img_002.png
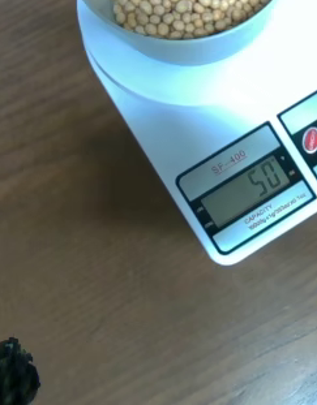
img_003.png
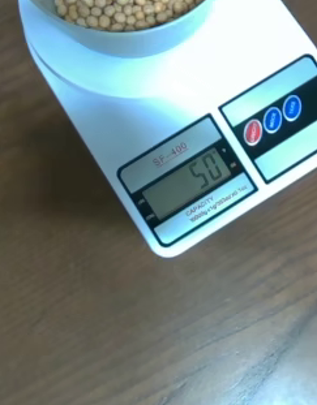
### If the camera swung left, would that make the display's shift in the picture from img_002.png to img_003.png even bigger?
no

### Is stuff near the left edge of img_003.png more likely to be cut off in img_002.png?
no

